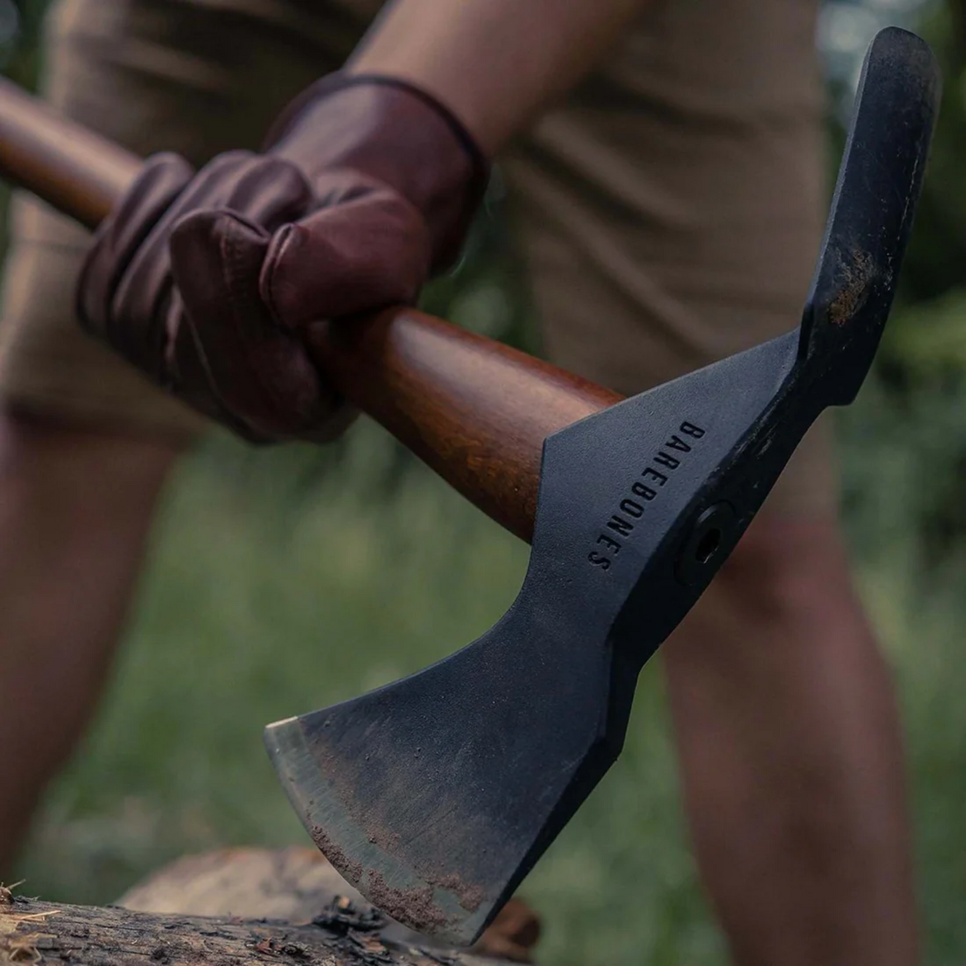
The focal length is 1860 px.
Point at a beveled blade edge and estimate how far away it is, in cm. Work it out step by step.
Position in the image: (361, 847)
Edge pixels: (265, 729), (462, 944)
Apparent size = √((462 − 265)² + (944 − 729)²) = 292 px
True size ≈ 7.9 cm
Depth = focal length × true size ÷ apparent size = 1860 × 7.9 ÷ 292 = 50.3 cm
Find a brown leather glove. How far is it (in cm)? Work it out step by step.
Position in the image: (280, 250)
Edge pixels: (130, 360), (457, 123)
Apparent size = √((457 − 130)² + (360 − 123)²) = 404 px
True size ≈ 12.7 cm
Depth = focal length × true size ÷ apparent size = 1860 × 12.7 ÷ 404 = 58.5 cm
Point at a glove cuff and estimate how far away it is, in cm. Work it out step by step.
Position in the image: (390, 148)
Edge pixels: (297, 97), (481, 198)
Apparent size = √((481 − 297)² + (198 − 97)²) = 210 px
True size ≈ 6.6 cm
Depth = focal length × true size ÷ apparent size = 1860 × 6.6 ÷ 210 = 58.5 cm
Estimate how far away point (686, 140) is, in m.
0.758
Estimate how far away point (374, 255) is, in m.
0.561
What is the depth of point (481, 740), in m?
0.496
